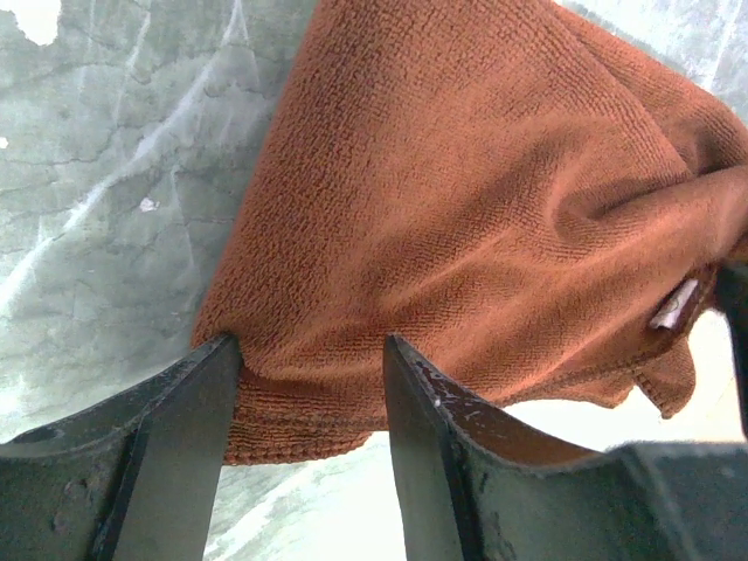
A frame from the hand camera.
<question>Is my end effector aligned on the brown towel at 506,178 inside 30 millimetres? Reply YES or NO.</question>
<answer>NO</answer>
